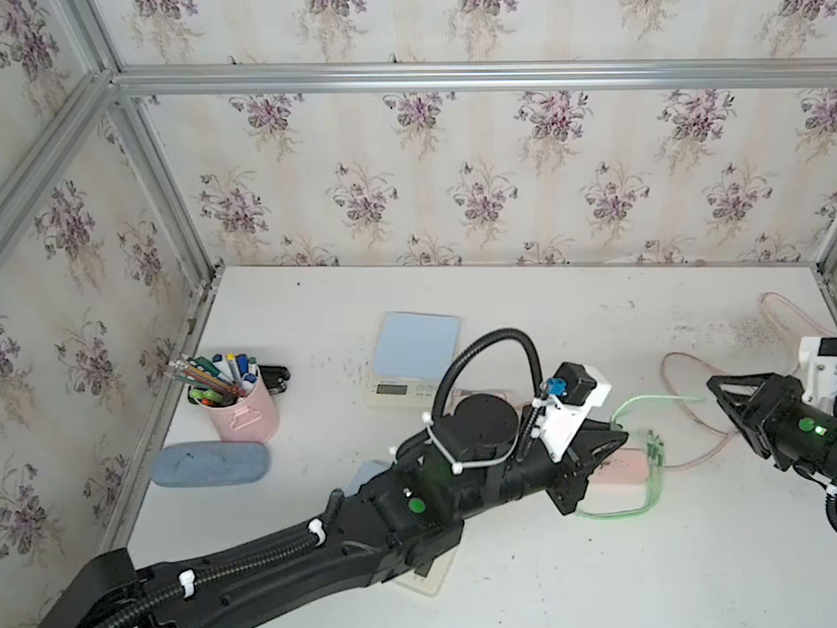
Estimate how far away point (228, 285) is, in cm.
119.6
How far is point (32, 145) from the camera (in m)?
0.808
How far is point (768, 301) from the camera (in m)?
1.170
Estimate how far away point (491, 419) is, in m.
0.560
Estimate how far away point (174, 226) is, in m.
1.139
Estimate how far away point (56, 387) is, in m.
0.873
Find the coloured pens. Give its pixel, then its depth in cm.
(218, 379), 94.0 cm
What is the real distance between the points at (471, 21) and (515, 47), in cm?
7.3
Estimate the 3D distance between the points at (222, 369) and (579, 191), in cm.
64.4
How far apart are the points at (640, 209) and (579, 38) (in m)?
0.335
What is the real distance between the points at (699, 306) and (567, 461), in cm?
65.5
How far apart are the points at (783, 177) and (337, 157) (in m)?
0.759
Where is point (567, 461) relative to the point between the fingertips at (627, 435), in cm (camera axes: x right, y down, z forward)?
-7.1, 1.1, -8.1
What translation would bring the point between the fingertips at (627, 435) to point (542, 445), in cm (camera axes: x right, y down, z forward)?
-9.4, -0.1, -6.2
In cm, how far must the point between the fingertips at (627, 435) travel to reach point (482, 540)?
30.7
